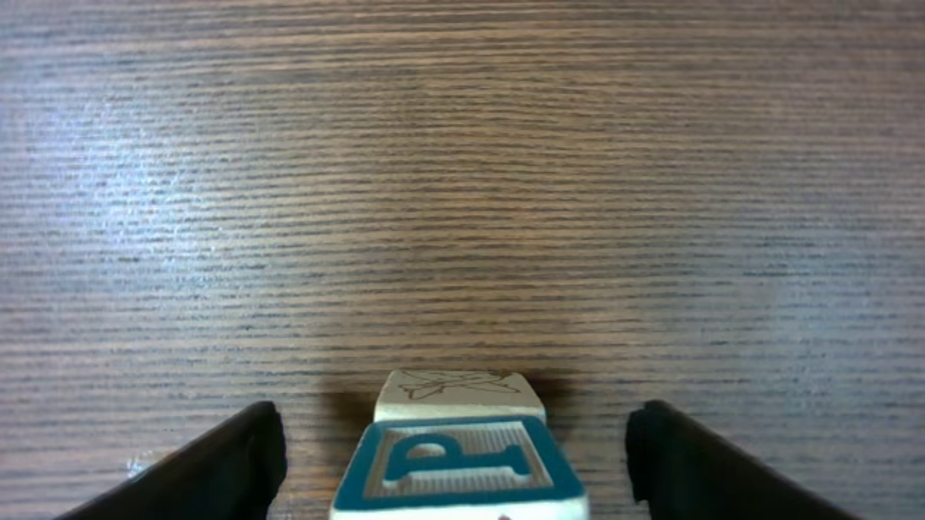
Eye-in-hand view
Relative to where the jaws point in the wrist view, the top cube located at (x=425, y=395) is 10 mm up.
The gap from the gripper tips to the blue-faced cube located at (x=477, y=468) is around 35 mm.
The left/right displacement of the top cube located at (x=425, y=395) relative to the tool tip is 6 mm left.
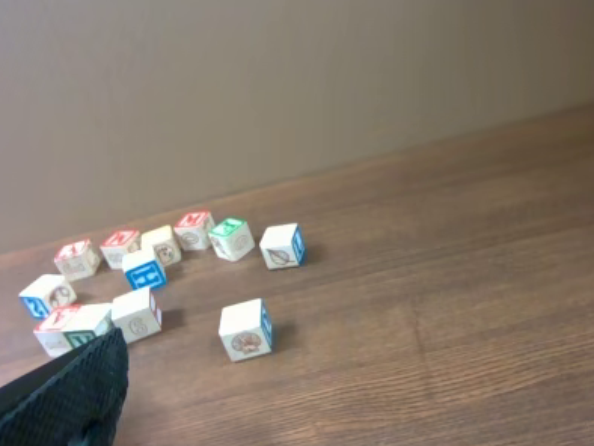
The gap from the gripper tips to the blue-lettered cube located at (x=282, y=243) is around 356 mm.
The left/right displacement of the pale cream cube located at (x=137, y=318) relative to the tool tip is 185 mm left.
